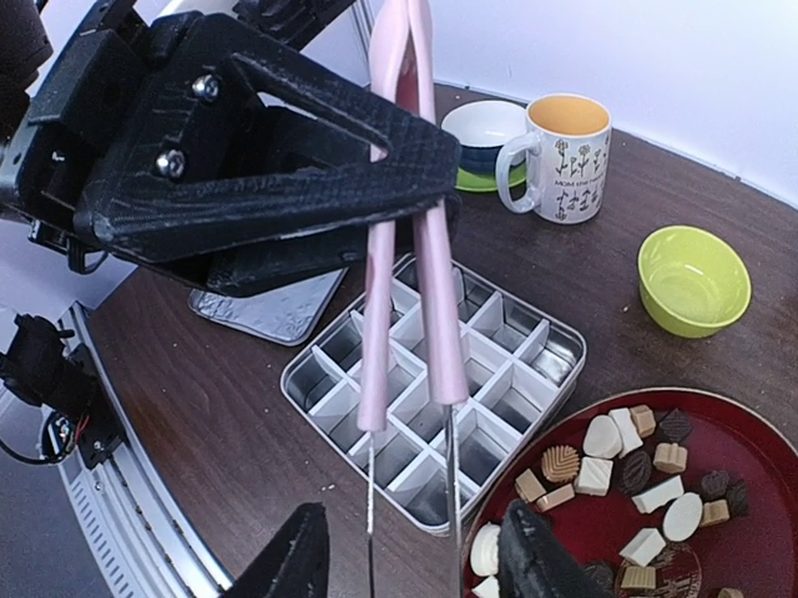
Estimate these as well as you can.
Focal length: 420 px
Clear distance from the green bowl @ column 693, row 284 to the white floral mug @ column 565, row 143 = 7.5 cm
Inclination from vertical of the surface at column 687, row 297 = 85°
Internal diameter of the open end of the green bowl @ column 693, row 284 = 10.6 cm
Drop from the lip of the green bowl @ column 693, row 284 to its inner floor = 4.2 cm
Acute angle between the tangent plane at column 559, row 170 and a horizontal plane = 90°
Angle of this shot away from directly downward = 38°
